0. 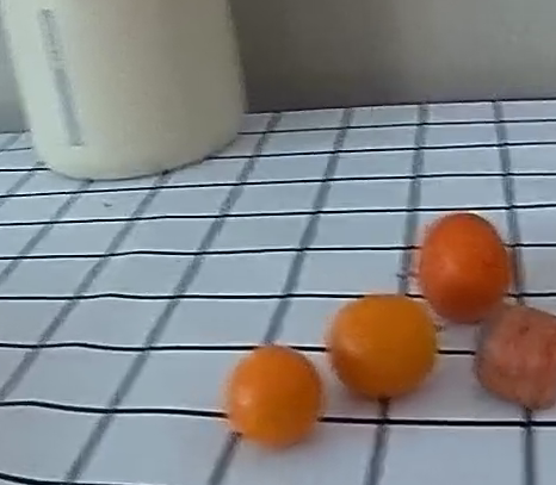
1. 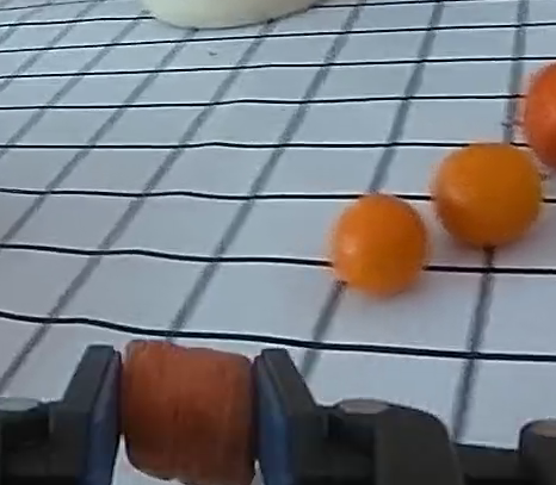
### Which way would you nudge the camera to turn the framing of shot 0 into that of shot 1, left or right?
left

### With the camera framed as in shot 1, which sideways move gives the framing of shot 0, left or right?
right

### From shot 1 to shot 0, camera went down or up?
up

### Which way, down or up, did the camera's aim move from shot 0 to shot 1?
down

